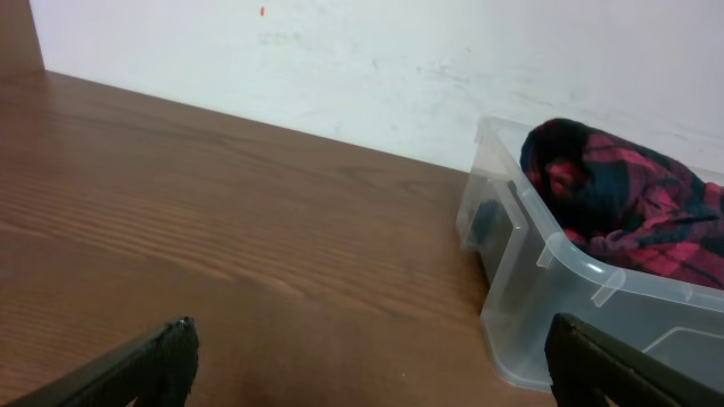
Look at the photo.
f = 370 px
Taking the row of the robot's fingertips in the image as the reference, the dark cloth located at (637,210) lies above it.
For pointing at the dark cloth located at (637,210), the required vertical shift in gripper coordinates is down.
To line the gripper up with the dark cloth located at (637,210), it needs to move 176mm right.
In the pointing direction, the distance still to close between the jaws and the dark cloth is 139mm.
